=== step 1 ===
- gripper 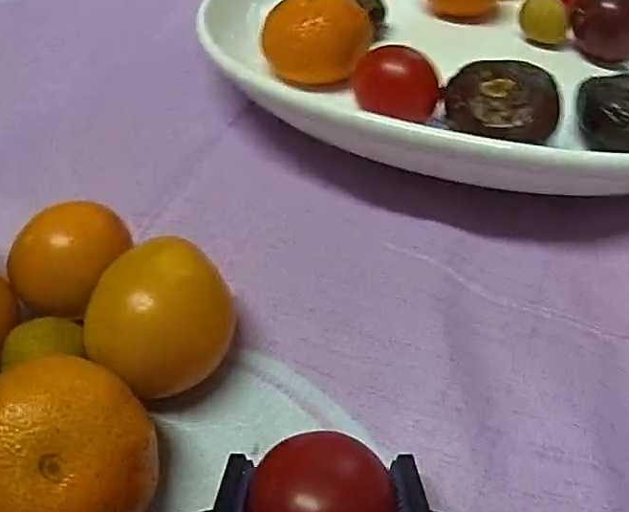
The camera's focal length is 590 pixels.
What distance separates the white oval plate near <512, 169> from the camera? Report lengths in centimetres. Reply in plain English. Maybe 15.4 cm.
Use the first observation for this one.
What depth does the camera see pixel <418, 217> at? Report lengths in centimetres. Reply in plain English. 18.4 cm.
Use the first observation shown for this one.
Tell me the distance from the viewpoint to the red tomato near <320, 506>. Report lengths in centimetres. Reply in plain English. It's about 9.8 cm away.
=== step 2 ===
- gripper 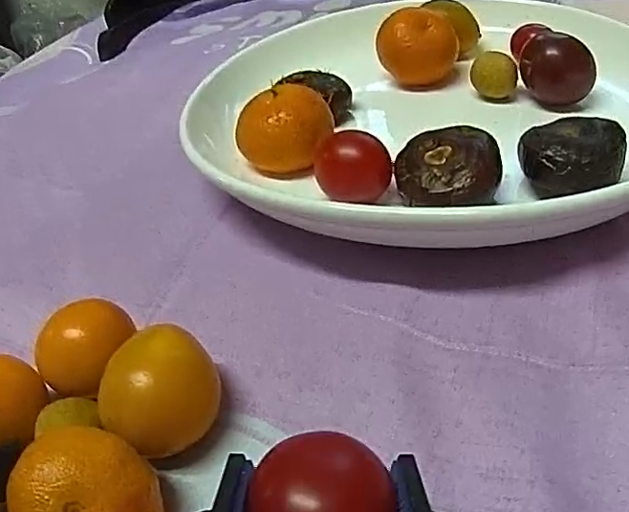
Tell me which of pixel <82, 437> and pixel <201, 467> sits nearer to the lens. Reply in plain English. It's pixel <82, 437>.
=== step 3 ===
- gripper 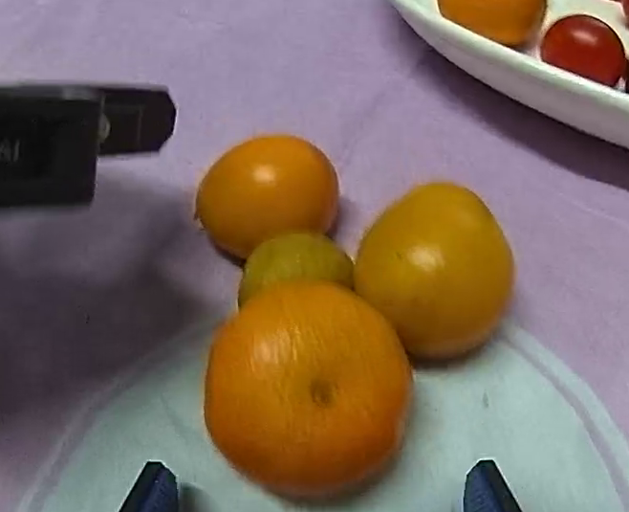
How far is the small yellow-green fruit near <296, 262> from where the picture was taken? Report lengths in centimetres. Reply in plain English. Its depth is about 13.5 cm.
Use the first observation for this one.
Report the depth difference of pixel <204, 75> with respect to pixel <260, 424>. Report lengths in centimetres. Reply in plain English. 12.0 cm more distance.
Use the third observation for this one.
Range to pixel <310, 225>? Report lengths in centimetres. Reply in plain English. Close to 15.2 cm.
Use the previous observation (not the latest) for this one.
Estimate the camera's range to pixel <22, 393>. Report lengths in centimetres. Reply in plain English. About 17.1 cm.
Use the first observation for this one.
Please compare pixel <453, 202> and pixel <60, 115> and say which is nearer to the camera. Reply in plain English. Pixel <453, 202>, it seems.
